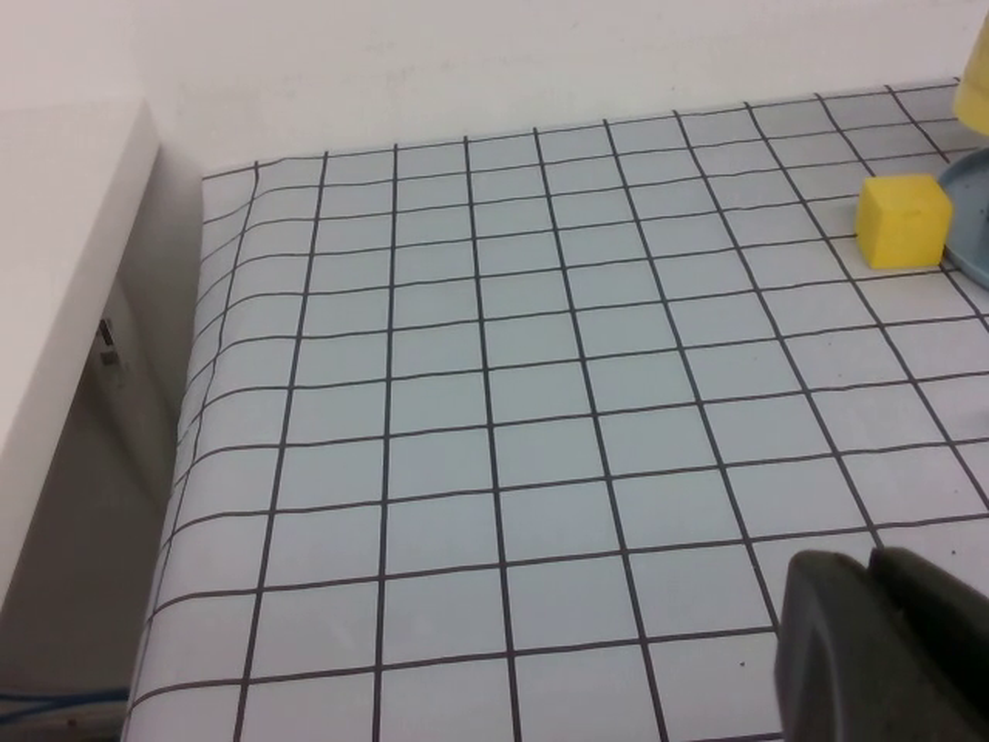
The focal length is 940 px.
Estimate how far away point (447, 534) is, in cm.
42.4
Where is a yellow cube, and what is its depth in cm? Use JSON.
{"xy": [904, 209], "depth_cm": 52.3}
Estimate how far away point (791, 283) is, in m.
0.545
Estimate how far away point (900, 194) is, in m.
0.533
